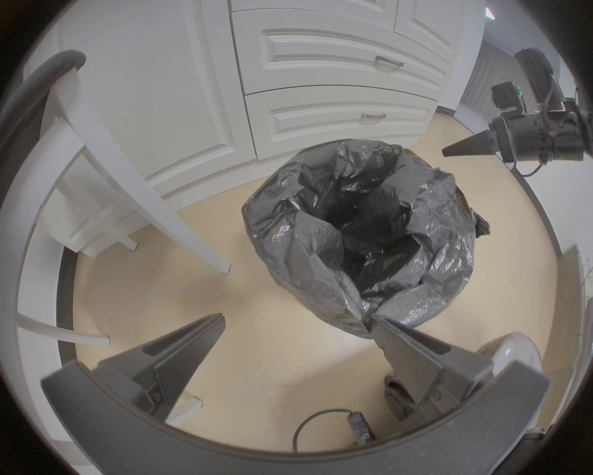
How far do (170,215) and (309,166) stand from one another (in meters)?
0.185

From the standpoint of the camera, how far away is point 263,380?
252mm

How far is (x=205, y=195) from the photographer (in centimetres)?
45.8

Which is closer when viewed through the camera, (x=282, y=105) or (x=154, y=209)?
(x=154, y=209)

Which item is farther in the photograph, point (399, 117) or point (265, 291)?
point (399, 117)

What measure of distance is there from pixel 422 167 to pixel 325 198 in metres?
0.136

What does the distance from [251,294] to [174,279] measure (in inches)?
8.59

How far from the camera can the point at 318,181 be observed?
0.191 m

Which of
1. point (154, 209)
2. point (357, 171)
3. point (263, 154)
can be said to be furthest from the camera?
point (263, 154)

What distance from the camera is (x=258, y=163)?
1.453 ft

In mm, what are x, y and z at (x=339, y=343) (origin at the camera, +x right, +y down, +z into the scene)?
(89, 217, 288)

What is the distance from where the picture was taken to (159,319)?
297 mm

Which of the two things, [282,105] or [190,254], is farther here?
[190,254]

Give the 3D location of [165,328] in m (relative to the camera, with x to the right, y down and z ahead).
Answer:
(-0.319, 0.223, 0.289)

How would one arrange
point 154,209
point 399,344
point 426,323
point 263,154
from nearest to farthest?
1. point 399,344
2. point 154,209
3. point 426,323
4. point 263,154

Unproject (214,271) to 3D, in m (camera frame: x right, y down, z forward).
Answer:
(-0.200, 0.084, 0.361)

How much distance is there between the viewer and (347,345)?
284 mm

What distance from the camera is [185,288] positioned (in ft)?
1.114

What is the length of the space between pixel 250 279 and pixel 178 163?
0.345 m

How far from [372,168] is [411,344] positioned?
0.216 metres

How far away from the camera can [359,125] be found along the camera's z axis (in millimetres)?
440

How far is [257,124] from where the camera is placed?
33.5cm

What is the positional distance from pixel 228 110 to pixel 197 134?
0.291ft
